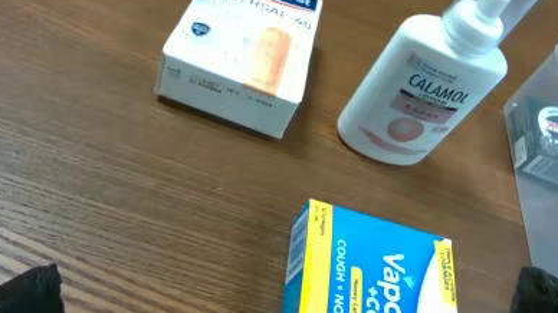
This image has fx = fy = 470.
1. If the robot turned its wrist camera as little as possible so that the blue-yellow Vapo box located at 370,306 just slipped out of view, would it turn right or left?
left
2. Of two statements, 'the blue-yellow Vapo box located at 370,306 is left of the centre' and 'the blue-yellow Vapo box located at 370,306 is right of the centre', which is true, the first or the second?
the second
